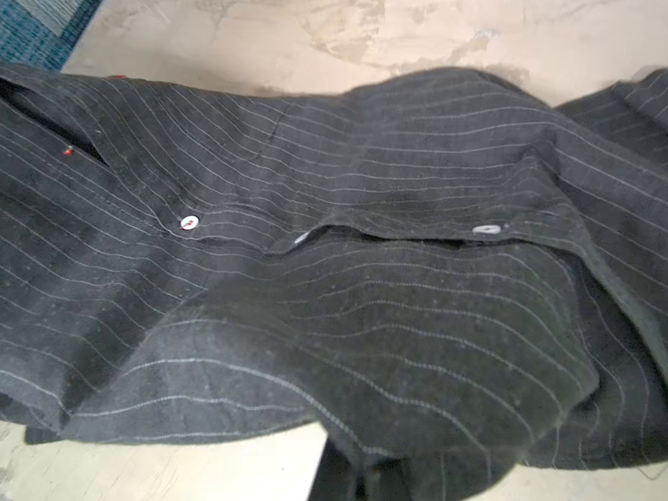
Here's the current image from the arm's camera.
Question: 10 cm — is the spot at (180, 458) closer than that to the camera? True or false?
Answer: False.

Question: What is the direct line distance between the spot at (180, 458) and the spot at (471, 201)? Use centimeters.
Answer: 29.1 cm.

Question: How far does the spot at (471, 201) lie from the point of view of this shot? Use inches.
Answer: 9.6 in.

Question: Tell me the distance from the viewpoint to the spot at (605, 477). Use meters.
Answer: 0.219 m.

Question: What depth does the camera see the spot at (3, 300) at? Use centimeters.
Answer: 24.8 cm.

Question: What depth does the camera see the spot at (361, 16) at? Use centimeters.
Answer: 39.0 cm.

